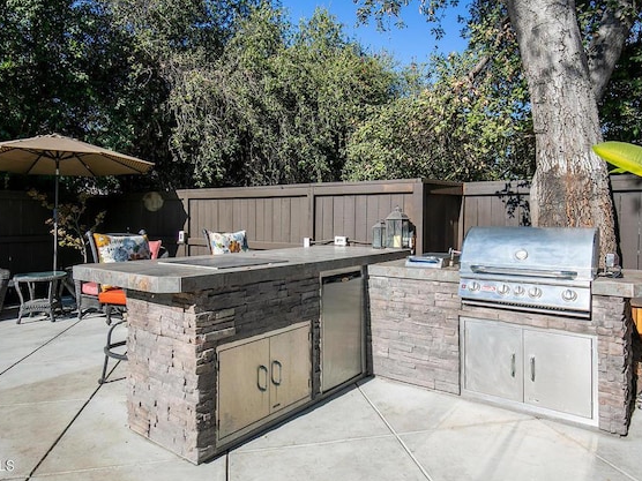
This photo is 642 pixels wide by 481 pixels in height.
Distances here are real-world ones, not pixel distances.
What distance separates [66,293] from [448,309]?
714 cm

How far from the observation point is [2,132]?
7043 mm

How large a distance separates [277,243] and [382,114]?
253cm

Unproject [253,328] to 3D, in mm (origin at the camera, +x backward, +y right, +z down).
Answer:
(-2853, -403, 526)

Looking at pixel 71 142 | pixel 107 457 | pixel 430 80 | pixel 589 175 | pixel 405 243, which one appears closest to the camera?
pixel 107 457

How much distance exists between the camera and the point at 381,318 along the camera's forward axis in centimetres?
383

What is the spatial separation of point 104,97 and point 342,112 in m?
3.97

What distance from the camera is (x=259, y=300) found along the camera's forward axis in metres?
2.90

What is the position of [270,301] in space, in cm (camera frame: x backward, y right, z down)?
(-298, -31, 38)

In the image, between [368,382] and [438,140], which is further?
[438,140]

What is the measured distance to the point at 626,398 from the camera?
2860 mm

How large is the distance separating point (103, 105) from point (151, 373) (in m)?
6.23

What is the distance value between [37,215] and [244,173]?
339 centimetres

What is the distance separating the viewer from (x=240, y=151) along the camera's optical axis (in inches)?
340

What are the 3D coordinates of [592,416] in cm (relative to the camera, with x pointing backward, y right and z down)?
(-291, 170, 110)

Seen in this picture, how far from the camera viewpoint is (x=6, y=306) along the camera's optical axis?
6884 mm

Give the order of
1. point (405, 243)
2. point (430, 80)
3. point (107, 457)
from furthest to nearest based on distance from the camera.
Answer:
point (430, 80) > point (405, 243) > point (107, 457)

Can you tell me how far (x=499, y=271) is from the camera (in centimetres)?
313

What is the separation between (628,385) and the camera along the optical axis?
9.53 feet

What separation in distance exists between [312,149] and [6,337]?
5.28 metres

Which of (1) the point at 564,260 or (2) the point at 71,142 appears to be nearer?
(1) the point at 564,260

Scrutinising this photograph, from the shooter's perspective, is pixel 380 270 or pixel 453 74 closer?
pixel 380 270

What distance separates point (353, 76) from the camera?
8518mm
